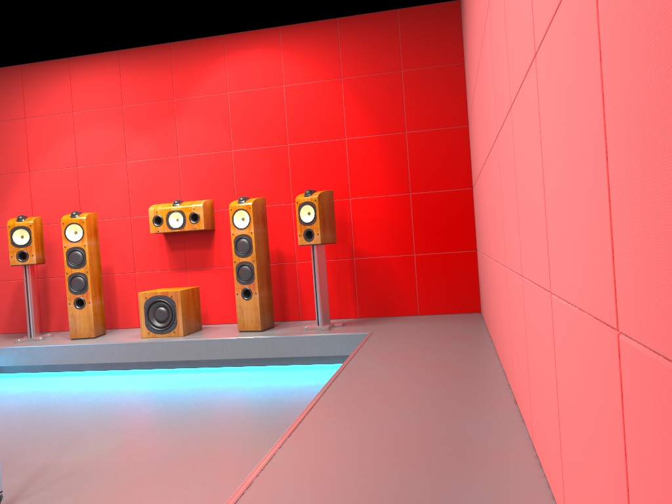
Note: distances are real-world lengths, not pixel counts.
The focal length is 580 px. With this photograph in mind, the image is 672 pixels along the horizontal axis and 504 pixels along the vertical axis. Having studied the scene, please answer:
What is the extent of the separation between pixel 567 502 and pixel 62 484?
78.2 inches

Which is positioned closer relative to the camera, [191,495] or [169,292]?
[191,495]

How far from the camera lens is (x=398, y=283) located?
15.7 feet

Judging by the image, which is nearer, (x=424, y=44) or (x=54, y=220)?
(x=424, y=44)

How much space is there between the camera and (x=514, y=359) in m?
2.11

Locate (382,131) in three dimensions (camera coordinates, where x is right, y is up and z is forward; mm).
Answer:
(385, 988, 4775)

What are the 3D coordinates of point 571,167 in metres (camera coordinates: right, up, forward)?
(0.38, 0.14, 0.94)

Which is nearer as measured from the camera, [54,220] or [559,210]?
[559,210]

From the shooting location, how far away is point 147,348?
14.3ft

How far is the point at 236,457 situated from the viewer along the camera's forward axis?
2.50 metres

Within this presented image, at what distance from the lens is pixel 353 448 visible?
1800 mm

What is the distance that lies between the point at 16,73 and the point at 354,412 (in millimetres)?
4990

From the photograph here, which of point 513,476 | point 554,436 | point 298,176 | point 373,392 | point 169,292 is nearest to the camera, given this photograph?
point 554,436

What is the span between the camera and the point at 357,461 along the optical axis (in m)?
1.70

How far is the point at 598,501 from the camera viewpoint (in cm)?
90

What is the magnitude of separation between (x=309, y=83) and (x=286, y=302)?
73.4 inches

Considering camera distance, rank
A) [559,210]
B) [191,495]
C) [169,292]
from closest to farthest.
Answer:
[559,210], [191,495], [169,292]

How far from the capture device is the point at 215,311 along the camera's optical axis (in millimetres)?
5100

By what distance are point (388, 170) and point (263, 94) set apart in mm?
1256

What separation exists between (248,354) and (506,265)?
248cm

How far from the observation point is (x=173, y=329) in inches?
178

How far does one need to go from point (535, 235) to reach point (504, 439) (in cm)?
73

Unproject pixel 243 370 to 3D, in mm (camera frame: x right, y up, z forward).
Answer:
(-686, -875, 4297)
